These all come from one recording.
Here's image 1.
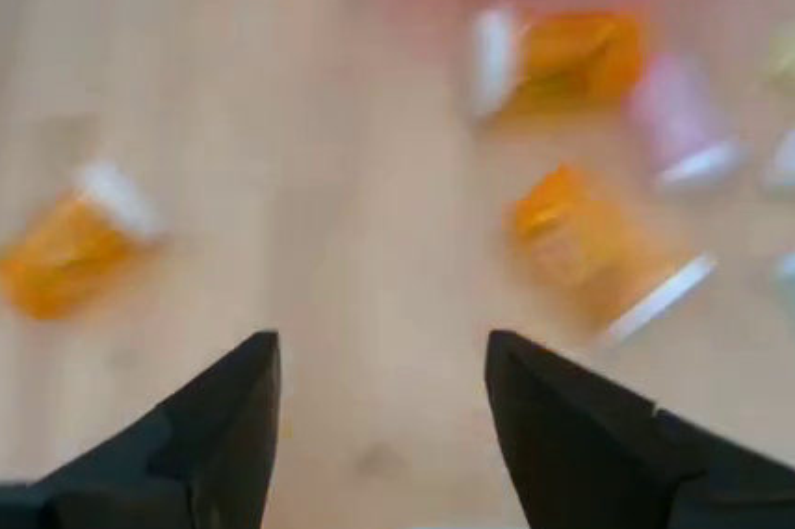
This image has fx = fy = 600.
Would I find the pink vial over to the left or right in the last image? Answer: right
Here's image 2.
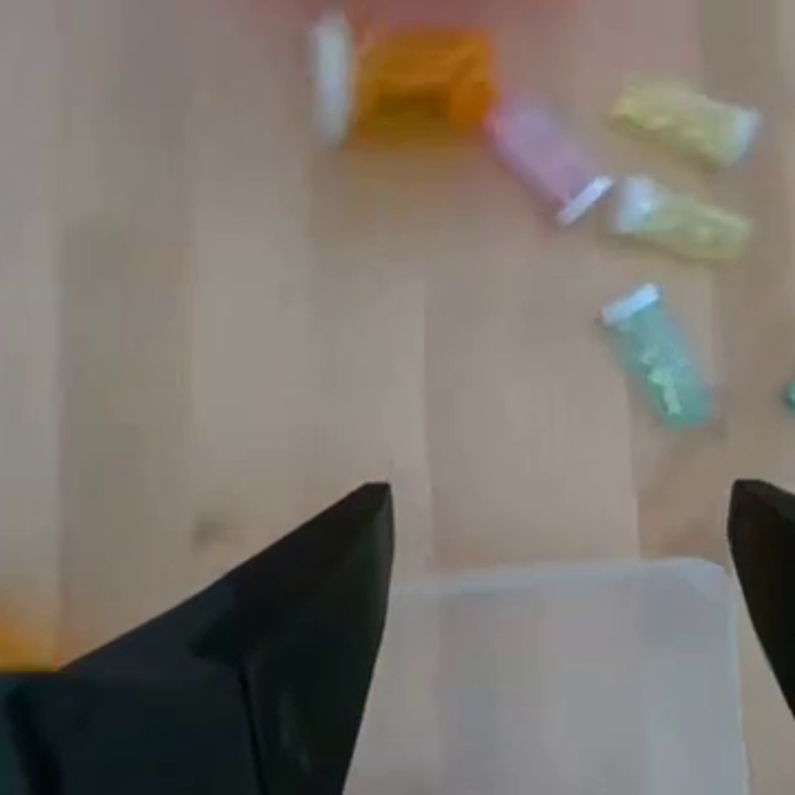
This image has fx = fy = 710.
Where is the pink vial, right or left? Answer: right
